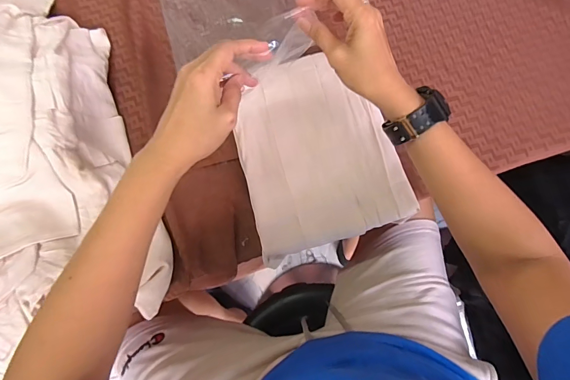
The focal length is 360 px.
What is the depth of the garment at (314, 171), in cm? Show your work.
Endpoints: (284, 63), (343, 239)
Physical size: about 26.1 cm
Size in pixels = sqrt((343 - 284)^2 + (239 - 63)^2) = 186 px
Distance = focal length * physical size / size in pixels = 360 * 26.1 / 186 = 50.5 cm
